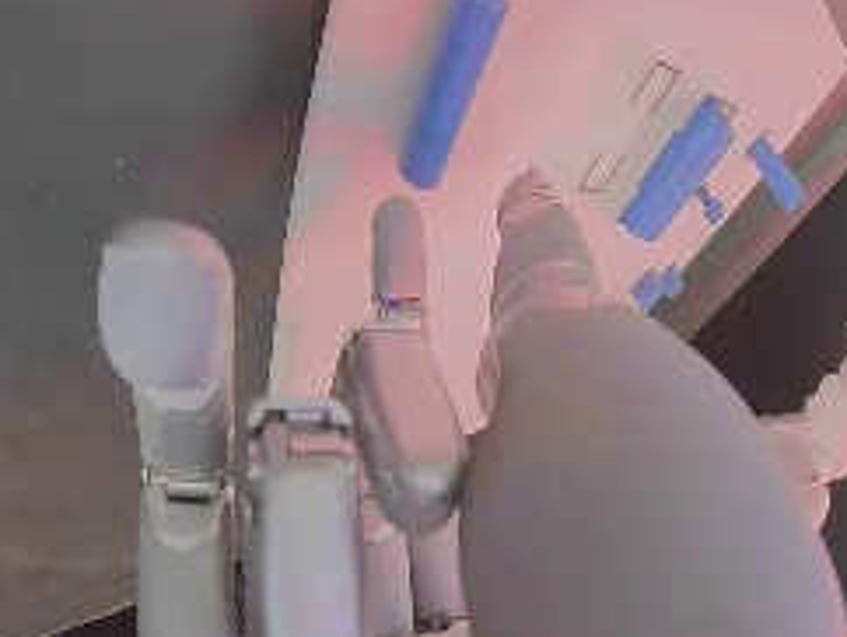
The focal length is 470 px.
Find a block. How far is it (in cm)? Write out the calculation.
Pixel: (680, 162)
Edge pixels: (630, 232), (727, 108)
Span in the image = sqrt((727 - 630)^2 + (232 - 108)^2) = 157 px
Actual span: about 6.6 cm
Distance = focal length * actual span / span in the image = 470 * 6.6 / 157 = 19.8 cm
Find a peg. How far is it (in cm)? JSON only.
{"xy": [449, 82], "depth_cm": 11.2}
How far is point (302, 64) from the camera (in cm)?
10.6
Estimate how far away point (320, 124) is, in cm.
11.7
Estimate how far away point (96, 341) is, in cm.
12.5
